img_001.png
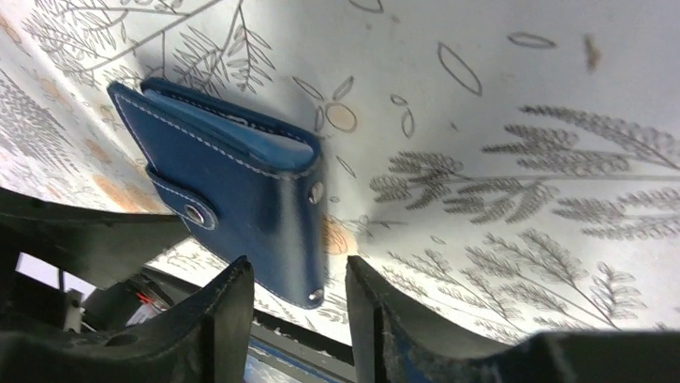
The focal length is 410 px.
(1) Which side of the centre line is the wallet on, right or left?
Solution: left
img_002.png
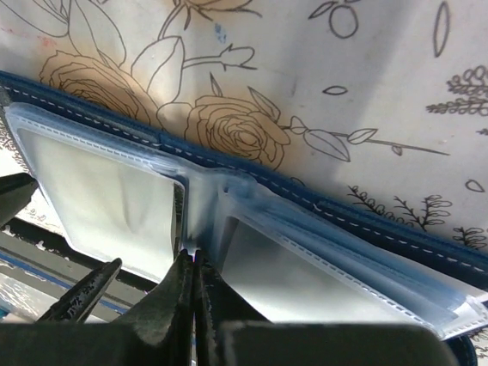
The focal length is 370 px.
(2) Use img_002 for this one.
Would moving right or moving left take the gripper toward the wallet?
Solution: left
